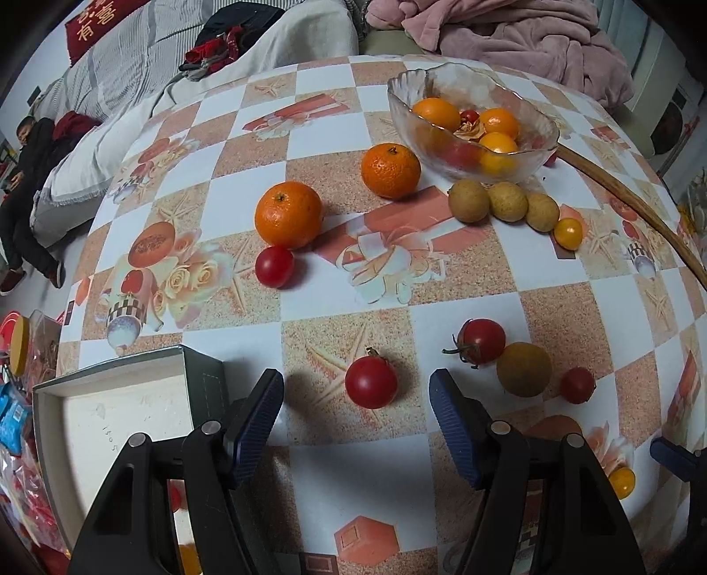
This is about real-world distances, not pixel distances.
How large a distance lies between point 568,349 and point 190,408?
0.190m

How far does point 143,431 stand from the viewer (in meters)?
0.112

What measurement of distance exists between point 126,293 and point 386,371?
0.635 feet

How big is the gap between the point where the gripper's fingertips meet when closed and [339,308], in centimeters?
3.4

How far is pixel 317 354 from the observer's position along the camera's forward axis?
0.130 metres

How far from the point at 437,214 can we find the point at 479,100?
14.1cm

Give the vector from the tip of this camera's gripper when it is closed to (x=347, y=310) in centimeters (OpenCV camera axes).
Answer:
(-0.4, -3.1, 0.7)

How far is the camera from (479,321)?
0.113m

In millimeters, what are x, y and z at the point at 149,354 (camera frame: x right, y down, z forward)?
(-98, 25, 100)

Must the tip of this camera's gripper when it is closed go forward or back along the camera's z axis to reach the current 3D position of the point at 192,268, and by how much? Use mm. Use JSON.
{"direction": "forward", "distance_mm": 24}

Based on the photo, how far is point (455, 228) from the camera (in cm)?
15.2

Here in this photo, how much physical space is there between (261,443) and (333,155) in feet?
0.614

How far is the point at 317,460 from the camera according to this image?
0.111m

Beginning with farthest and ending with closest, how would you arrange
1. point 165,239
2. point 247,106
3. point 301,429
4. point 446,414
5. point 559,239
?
point 247,106 → point 165,239 → point 559,239 → point 301,429 → point 446,414

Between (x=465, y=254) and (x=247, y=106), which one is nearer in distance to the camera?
(x=465, y=254)

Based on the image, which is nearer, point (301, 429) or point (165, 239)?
point (301, 429)

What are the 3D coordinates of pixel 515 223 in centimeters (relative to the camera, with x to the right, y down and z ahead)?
(10.4, -5.2, 15.2)

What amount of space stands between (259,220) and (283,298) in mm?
44

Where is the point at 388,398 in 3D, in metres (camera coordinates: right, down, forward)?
(0.013, 0.040, 0.107)

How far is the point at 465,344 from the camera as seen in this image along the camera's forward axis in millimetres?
112

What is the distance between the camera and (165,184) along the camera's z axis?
0.629 feet

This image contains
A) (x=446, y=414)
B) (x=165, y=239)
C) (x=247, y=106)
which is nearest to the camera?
(x=446, y=414)

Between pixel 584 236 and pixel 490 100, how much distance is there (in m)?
0.140

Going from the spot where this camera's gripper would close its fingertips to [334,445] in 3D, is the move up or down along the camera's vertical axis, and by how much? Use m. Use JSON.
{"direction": "down", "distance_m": 0.031}

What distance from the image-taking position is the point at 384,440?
113mm

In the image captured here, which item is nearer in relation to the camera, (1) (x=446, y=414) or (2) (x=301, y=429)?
(1) (x=446, y=414)

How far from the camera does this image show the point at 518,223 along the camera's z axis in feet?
0.497
